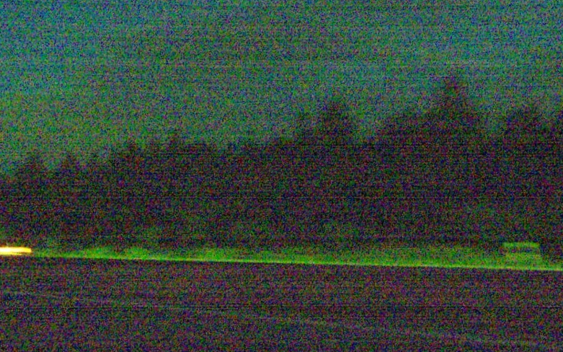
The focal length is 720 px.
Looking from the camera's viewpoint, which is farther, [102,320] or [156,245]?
[156,245]

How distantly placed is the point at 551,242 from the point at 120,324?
32404mm

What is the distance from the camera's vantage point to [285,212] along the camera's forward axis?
3082 inches

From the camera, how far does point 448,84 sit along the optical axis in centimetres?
6476

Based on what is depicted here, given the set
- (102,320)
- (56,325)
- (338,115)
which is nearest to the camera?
(56,325)

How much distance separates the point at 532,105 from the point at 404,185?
1444 cm

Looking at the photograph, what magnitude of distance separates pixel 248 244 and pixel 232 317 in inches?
1657

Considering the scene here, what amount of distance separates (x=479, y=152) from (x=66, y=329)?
5475 centimetres

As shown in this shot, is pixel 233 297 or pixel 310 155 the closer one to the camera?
pixel 233 297

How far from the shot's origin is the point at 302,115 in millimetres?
78734

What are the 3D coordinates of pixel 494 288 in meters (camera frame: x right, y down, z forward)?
(3.22, 1.65, 10.52)

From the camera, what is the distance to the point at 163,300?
16291mm

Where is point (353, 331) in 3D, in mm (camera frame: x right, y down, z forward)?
(1059, 2203, 10349)

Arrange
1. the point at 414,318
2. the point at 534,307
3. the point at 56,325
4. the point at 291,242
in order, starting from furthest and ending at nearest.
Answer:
the point at 291,242, the point at 56,325, the point at 414,318, the point at 534,307

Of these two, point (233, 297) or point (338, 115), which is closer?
point (233, 297)

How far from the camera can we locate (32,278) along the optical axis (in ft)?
70.0

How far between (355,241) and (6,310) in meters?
35.2

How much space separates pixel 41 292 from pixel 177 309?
296 inches

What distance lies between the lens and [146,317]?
1315 cm

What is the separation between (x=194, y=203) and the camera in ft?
265

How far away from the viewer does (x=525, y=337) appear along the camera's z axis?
30.5 ft

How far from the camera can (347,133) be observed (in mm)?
72431

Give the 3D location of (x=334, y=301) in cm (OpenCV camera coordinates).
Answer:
(96, 220, 1277)
